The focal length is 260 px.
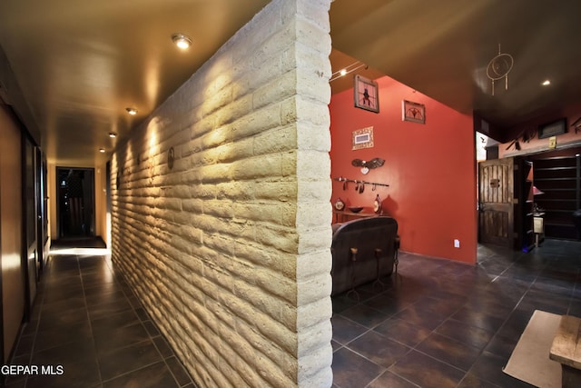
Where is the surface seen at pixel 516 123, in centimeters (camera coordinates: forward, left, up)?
(525, -455, 143)

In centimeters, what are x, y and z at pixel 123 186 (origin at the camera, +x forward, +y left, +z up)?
(390, 249, 11)

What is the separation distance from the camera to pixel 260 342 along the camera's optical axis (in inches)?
44.6

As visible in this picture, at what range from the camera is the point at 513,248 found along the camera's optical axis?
530 centimetres

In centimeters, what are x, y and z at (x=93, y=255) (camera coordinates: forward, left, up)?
(560, 422, -133)

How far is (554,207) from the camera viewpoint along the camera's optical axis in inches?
254

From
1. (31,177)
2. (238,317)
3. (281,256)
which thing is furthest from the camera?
(31,177)

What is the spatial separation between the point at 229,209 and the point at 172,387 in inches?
52.3

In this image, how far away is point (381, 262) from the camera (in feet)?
11.7

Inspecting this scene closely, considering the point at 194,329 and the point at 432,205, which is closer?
the point at 194,329

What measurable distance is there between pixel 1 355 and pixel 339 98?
659cm

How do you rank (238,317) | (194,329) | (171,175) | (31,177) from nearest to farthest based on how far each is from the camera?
1. (238,317)
2. (194,329)
3. (171,175)
4. (31,177)

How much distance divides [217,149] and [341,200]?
5149mm

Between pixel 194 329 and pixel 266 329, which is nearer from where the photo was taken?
pixel 266 329

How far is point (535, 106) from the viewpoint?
13.8 feet

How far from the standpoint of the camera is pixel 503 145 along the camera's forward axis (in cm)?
577

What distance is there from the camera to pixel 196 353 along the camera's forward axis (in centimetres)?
174

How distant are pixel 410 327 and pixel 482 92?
3.06 meters

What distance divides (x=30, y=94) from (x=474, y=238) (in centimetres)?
577

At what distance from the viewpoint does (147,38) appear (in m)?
1.42

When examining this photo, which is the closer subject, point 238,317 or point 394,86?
point 238,317

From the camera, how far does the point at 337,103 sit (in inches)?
255

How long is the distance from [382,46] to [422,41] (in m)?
0.32
